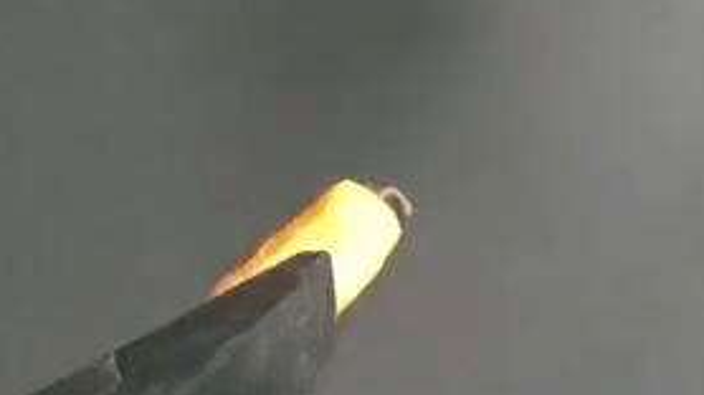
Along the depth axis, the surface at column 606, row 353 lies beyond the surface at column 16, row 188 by 5 cm.
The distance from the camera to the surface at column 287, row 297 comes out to 9 cm.
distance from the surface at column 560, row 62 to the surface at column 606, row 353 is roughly 15 cm
